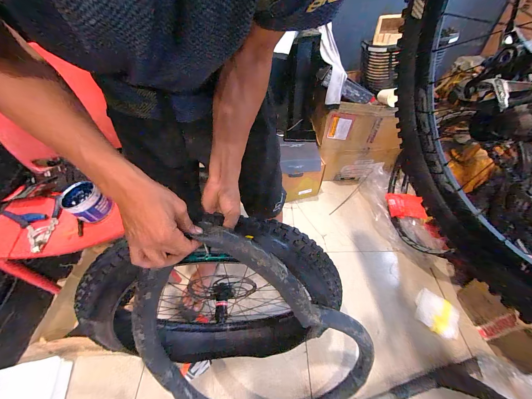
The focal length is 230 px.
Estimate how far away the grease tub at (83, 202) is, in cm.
68.4
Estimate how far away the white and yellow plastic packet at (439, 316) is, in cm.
88.3
